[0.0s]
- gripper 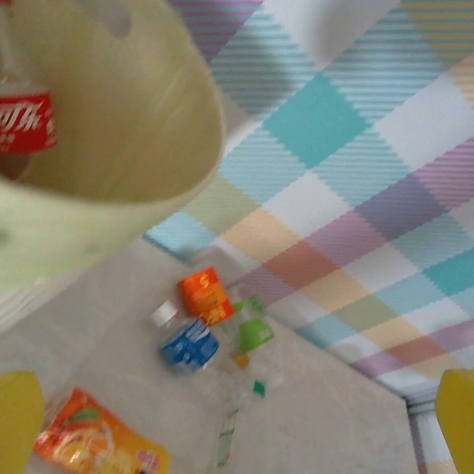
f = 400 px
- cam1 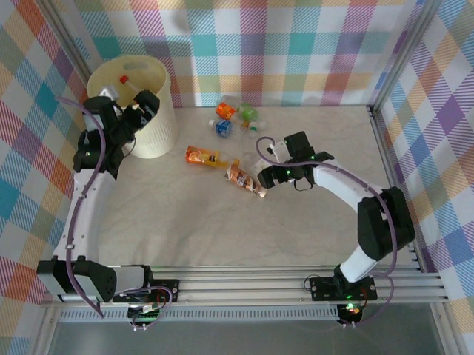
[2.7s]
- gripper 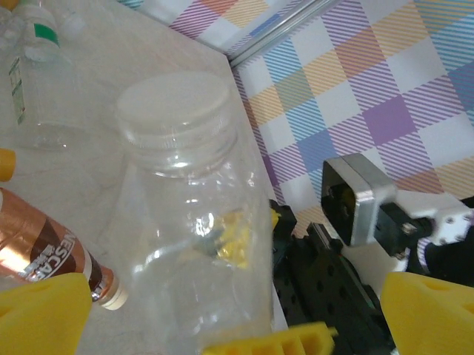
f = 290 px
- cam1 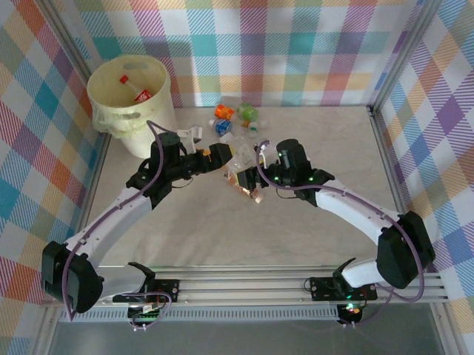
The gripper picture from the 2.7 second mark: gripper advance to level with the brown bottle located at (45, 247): 12.3 cm
